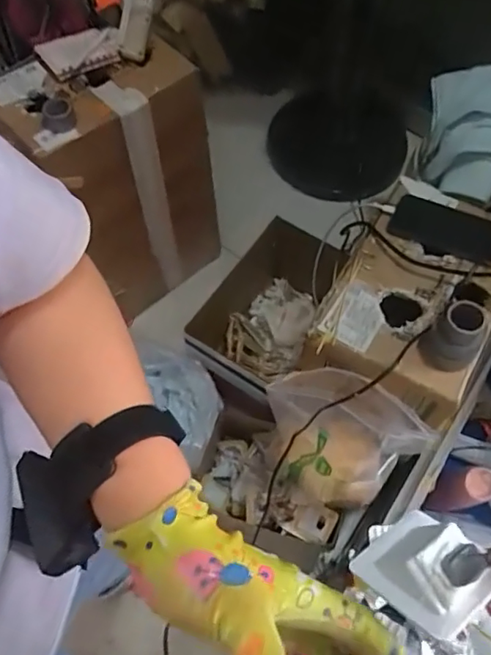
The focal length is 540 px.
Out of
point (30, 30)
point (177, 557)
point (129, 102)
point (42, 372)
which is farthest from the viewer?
point (30, 30)

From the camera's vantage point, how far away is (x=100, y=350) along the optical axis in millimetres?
335

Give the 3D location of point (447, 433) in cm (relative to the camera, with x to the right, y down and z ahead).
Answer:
(34.1, 17.7, 90.0)

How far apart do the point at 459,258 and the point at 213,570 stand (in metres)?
0.627

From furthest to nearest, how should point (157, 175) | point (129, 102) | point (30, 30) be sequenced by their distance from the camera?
point (30, 30) > point (157, 175) > point (129, 102)

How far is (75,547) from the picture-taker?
31.8cm

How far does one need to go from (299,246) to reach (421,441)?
66.0 cm

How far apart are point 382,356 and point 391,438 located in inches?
4.13

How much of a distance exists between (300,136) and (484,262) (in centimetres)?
95.3

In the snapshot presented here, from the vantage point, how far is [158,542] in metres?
0.280

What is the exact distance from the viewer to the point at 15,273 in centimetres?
28.6

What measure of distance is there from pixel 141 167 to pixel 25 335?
0.819 m

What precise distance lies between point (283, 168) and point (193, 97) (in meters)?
0.582

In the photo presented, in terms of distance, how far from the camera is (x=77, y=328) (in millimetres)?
328

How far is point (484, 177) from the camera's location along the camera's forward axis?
907mm

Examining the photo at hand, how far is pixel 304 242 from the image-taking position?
4.008 ft

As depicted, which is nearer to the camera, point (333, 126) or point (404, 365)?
point (404, 365)

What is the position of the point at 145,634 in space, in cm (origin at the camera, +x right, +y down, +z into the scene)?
(-19.2, 59.3, 107.1)

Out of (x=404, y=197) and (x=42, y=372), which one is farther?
(x=404, y=197)

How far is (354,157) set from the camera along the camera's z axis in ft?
4.918

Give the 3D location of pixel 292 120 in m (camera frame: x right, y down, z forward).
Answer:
(0.141, -0.609, 1.565)

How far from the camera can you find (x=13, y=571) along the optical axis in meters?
0.383

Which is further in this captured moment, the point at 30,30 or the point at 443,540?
the point at 30,30
